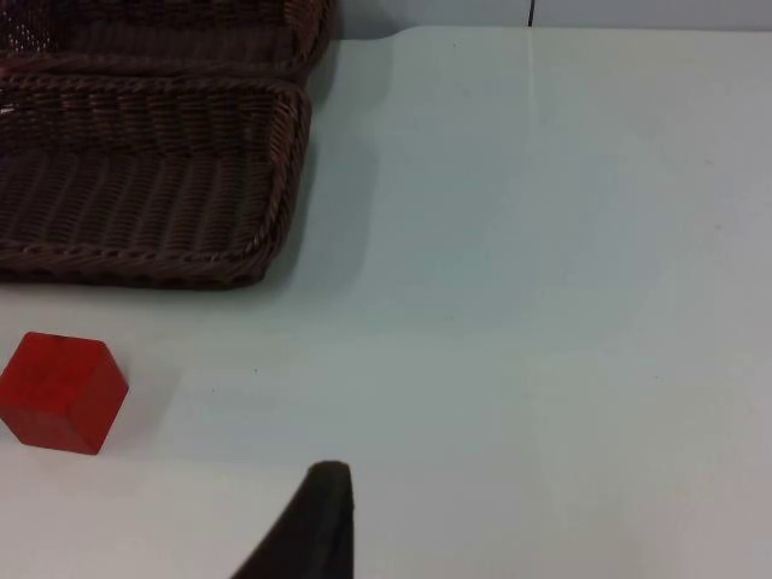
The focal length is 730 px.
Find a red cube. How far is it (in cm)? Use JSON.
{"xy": [63, 385], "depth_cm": 40.6}
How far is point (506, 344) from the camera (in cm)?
47.5
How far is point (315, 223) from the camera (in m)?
0.552
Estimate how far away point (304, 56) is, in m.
0.588
